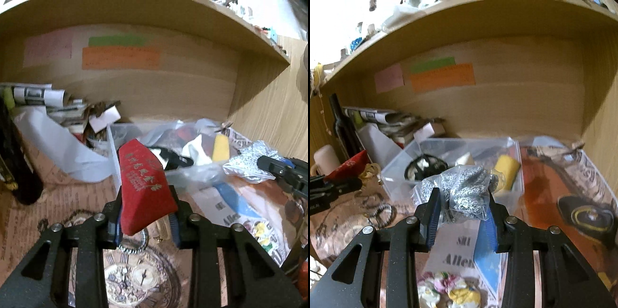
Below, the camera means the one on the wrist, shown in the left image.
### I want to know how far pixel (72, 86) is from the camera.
About 12.0 inches.

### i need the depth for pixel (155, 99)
About 15.9 inches.

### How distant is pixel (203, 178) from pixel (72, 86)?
About 14.8 inches.

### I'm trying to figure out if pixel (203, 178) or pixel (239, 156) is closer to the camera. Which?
Pixel (239, 156).

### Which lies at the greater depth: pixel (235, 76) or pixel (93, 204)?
Pixel (235, 76).

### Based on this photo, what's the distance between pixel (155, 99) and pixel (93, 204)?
About 12.8 inches.

